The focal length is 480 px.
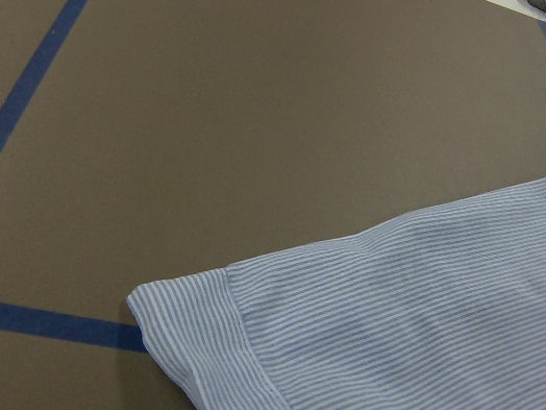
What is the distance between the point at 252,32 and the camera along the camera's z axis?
1.083 ft

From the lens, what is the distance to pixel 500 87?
1.265 ft

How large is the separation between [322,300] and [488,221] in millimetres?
126

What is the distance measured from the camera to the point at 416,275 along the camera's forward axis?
0.242 m

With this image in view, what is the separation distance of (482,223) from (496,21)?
273 mm

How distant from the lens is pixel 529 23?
47.9 centimetres

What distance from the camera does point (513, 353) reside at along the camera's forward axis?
0.761ft

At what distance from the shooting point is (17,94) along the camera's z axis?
0.242m

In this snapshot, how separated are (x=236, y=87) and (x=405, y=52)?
0.157 meters

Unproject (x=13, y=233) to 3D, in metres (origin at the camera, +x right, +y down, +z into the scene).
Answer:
(-0.106, 0.011, 0.200)

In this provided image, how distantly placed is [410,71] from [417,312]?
20.2 cm

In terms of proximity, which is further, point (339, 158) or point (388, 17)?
point (388, 17)

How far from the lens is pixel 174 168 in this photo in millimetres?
243

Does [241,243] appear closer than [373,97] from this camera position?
Yes

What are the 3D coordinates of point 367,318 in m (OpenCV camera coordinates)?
(0.043, 0.052, 0.219)

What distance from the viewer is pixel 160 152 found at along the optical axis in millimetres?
246

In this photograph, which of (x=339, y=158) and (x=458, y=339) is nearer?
(x=458, y=339)

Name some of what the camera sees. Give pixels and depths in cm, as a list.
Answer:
- cuff (211, 351): 18.8 cm
